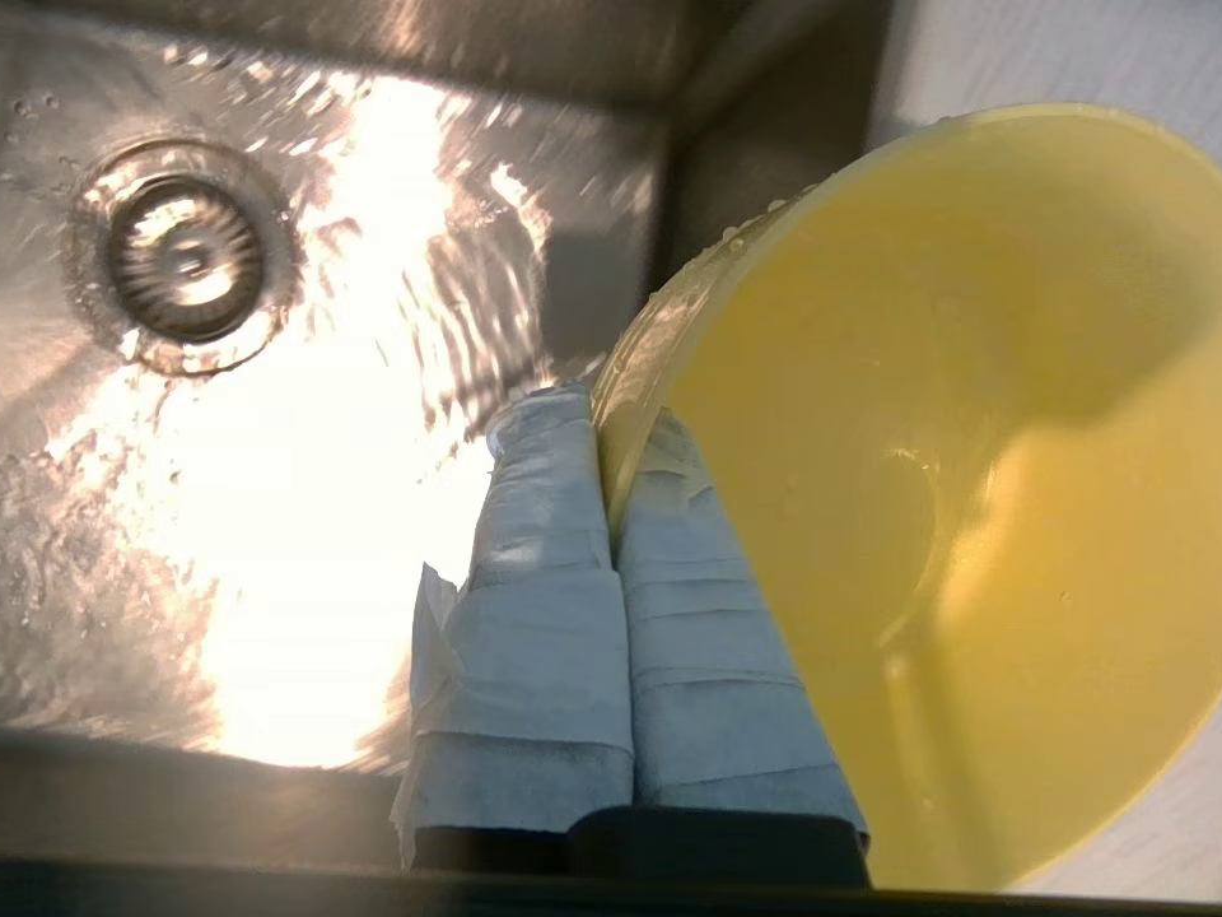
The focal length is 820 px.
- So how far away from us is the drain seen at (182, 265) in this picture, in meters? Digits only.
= 0.439
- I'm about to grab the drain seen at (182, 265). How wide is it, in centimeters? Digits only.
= 12.0
